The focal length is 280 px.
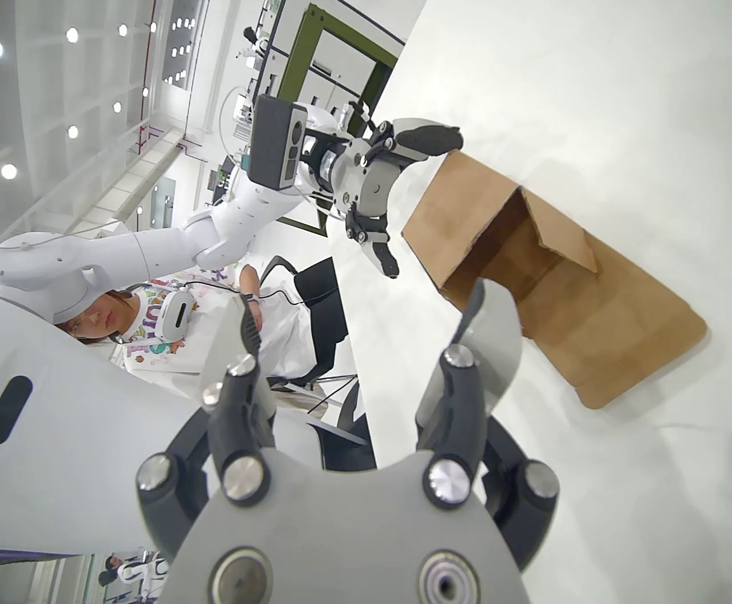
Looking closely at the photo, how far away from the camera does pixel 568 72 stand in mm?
216

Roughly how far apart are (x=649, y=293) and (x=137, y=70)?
24.278 ft

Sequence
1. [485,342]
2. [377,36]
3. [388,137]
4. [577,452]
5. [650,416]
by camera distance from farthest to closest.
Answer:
[377,36], [388,137], [577,452], [650,416], [485,342]

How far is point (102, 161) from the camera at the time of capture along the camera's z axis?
14.805 ft

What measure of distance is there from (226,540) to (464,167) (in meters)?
0.22

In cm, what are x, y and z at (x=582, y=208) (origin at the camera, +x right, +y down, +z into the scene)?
(16.4, -5.6, 19.3)

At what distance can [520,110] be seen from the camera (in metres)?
0.26

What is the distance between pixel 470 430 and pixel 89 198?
258.47 inches

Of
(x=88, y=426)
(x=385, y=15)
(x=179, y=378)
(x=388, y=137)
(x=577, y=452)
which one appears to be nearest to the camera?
(x=577, y=452)

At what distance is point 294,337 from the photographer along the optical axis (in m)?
0.87

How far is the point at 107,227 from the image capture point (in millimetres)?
4062

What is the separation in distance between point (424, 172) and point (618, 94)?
8.77 inches

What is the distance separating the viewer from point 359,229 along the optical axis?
27.8cm

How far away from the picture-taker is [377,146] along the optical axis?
0.23 metres

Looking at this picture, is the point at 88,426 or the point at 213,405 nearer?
the point at 213,405

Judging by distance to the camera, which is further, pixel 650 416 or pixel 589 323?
pixel 589 323

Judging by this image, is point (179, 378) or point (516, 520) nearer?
point (516, 520)

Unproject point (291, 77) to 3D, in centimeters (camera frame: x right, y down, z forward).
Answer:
(-19.2, -57.8, 74.2)

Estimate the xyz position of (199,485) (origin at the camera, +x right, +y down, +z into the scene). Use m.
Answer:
(-0.040, 0.050, 0.065)

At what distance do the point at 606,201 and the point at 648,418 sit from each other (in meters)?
0.14

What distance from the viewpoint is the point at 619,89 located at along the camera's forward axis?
0.18 metres

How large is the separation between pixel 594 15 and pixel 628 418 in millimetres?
310

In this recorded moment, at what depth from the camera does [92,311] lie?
651 mm
